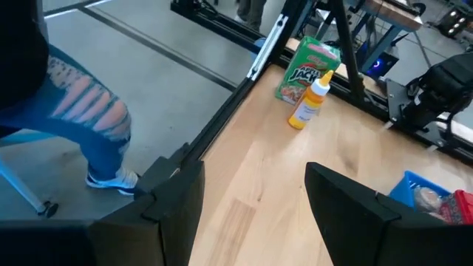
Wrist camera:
- What would the bottle seen at (309, 103) measure tip to tip? (in mm) No need to be exact. Just the number.
= 118
- How wide do my fingers need to spread to hold the bottle seen at (309, 103)? (in mm) No need to be exact. Just the number.
= 33
- What's the distance from my viewpoint to the green carton seen at (315, 59)? (in mm) No need to be exact. Just the number.
= 415
